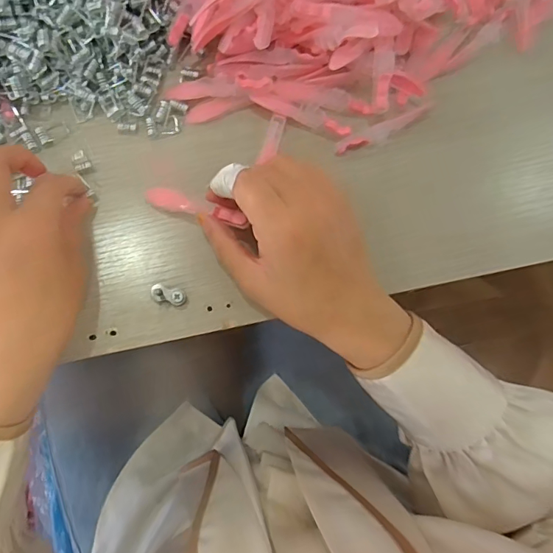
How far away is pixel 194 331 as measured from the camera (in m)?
0.304

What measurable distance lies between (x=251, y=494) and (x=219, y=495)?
26 millimetres

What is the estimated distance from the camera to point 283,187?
0.270m

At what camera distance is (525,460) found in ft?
1.003

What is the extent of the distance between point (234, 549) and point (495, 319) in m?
1.070

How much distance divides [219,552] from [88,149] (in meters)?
0.278

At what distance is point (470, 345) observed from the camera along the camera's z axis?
3.932 ft

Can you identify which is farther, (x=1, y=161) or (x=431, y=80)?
(x=431, y=80)

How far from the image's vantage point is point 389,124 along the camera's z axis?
34.1 centimetres

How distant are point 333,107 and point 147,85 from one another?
14.0 cm

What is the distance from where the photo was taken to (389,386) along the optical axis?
0.961ft

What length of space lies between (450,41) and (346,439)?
34.5cm

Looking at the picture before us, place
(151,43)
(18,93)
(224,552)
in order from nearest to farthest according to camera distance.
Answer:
1. (224,552)
2. (18,93)
3. (151,43)

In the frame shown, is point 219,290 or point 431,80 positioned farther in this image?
point 431,80

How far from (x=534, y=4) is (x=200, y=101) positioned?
0.265 metres

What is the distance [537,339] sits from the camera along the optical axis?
3.917ft

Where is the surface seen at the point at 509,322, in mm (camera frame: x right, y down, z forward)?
(535, 106, 1180)

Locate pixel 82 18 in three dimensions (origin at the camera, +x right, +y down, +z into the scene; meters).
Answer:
(-0.134, -0.178, 0.279)

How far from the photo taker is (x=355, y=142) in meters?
0.336

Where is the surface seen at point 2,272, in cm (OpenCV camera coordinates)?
(-15.0, -0.2, 21.8)

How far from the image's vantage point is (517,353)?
3.923 feet

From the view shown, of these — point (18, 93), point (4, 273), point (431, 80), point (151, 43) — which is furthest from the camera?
point (431, 80)

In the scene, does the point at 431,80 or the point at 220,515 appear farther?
the point at 431,80
